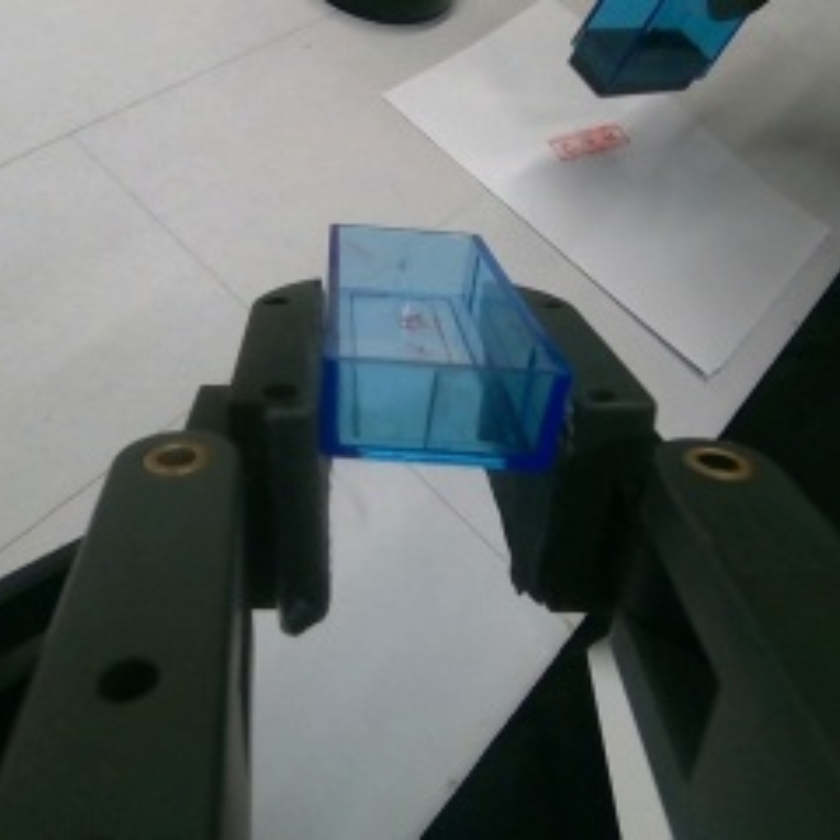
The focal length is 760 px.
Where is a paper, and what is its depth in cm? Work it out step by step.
Location: (659, 215)
Endpoints: (467, 50), (769, 305)
Size in pixels = √((769 − 467)² + (305 − 50)²) = 395 px
Physical size ≈ 14.7 cm
Distance = focal length × physical size ÷ size in pixels = 760 × 14.7 ÷ 395 = 28.3 cm
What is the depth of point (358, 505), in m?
0.194
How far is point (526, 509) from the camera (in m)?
0.099
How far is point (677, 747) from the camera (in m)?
0.073
